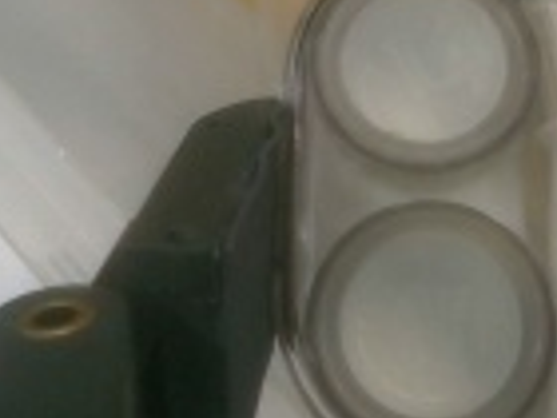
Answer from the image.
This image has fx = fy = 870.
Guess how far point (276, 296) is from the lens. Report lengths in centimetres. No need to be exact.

9 centimetres

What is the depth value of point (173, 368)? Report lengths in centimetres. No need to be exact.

7 centimetres

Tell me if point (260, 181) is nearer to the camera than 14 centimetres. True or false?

true

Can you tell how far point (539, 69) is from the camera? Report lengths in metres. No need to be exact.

0.08 metres

